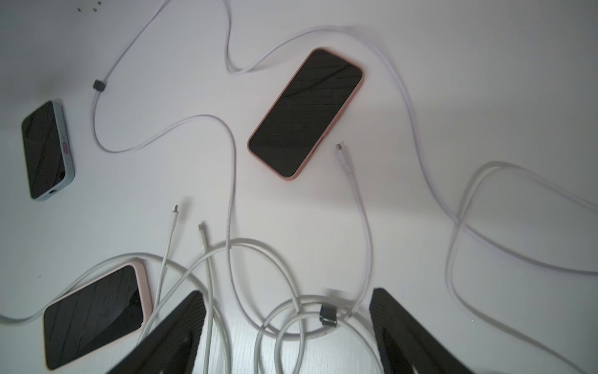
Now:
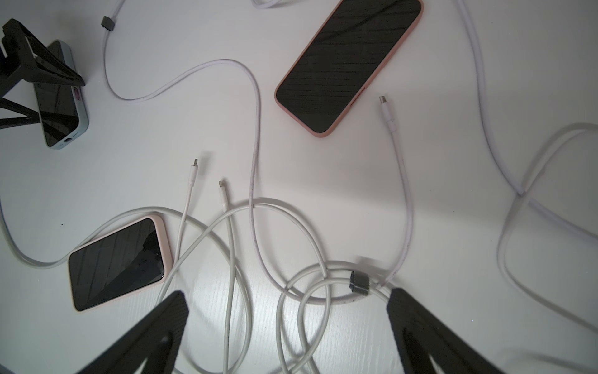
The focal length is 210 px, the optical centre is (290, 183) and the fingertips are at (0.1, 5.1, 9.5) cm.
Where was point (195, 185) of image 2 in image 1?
[176, 229]
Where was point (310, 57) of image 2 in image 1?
[277, 112]
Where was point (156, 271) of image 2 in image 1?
[136, 318]
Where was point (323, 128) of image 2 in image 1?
[290, 173]
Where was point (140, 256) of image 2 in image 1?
[120, 304]
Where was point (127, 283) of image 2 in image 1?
[104, 334]
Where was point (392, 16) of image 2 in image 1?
[341, 79]
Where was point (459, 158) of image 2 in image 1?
[405, 194]
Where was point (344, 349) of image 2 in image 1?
out of view
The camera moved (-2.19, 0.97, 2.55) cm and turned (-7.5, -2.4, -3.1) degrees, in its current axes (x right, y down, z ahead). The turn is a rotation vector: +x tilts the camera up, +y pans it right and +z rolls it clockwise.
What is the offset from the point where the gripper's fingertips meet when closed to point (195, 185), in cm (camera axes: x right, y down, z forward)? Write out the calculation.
Match in image 1: (176, 229)
Lens distortion: small
Without the rotation = (176, 229) rotated by (7.5, 2.4, 3.1) degrees = (188, 194)
Parallax in y = 194 - 185 = 9 px, too small to triangulate
Depth ~ 25.3 cm
Right of the camera = (x - centre x) * depth / focal length = (195 - 290) * 25.3 / 210 = -11.4 cm
Down from the camera = (y - centre y) * depth / focal length = (185 - 183) * 25.3 / 210 = 0.2 cm
Offset = (right, down, depth) - fingertips = (-11.4, 0.2, 25.3) - (0.1, 5.1, 9.5) = (-11.5, -4.9, 15.8) cm
Is that point where the fingertips would close? no
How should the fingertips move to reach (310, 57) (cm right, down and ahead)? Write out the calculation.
Match in image 1: (277, 112)
Lens distortion: small, but non-square pixels can throw off triangulation
Depth ~ 22.3 cm
Right of the camera ~ 2.1 cm
Down from the camera ~ -12.5 cm
Offset = (right, down, depth) - fingertips = (2.1, -12.5, 22.3) - (0.1, 5.1, 9.5) = (2.0, -17.6, 12.8) cm
Is that point where the fingertips would close? no
